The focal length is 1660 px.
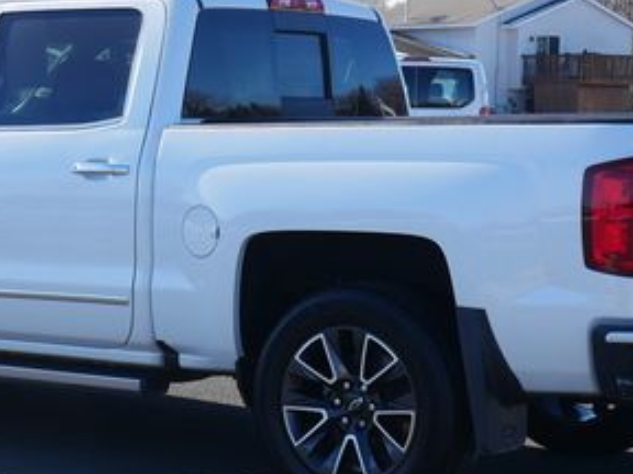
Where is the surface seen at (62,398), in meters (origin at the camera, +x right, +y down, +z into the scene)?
(-1.41, 0.90, 9.13)

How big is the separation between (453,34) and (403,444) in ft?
187

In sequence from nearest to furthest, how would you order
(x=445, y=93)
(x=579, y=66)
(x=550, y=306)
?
(x=550, y=306), (x=445, y=93), (x=579, y=66)

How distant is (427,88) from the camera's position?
20.2 metres

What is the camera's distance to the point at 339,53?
8020 mm

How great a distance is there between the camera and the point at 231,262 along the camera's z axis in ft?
21.7

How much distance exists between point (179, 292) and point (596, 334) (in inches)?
70.8

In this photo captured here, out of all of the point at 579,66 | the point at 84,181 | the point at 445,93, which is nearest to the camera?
the point at 84,181

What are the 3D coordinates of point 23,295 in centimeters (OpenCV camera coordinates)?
(-128, 25, 715)

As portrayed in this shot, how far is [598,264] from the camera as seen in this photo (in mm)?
5818

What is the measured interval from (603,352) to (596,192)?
21.9 inches

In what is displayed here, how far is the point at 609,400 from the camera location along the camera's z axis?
20.0 feet

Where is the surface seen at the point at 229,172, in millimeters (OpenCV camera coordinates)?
(-346, -259, 6599)

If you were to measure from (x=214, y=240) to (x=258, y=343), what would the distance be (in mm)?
517

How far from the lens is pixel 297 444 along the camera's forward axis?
6538 mm

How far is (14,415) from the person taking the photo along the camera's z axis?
8583 millimetres

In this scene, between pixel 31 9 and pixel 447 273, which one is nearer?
pixel 447 273

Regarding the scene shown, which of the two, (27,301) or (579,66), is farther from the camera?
(579,66)

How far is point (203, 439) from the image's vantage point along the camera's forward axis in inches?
319

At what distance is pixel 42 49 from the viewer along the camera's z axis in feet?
24.4

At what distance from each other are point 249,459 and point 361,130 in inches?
79.3

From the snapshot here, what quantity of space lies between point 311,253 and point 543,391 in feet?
3.77

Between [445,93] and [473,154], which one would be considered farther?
[445,93]
